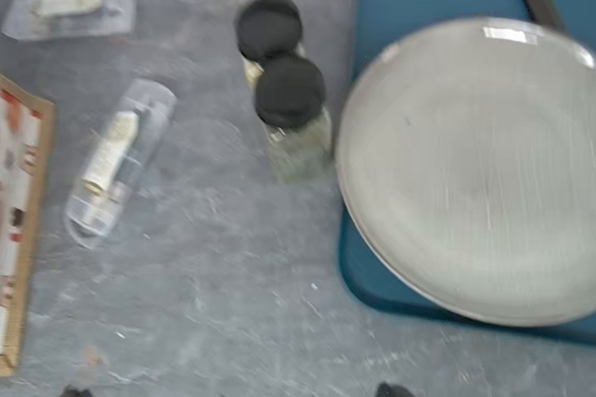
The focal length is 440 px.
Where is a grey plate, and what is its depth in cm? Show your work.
Location: (504, 160)
Edges: (423, 294), (585, 49)
Apparent size = √((585 − 423)² + (294 − 49)²) = 294 px
Real size ≈ 20.1 cm
Distance from the camera = focal length × real size / apparent size = 440 × 20.1 / 294 = 30.1 cm
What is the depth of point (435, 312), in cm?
29.2
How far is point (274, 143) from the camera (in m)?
0.277
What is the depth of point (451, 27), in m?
0.334
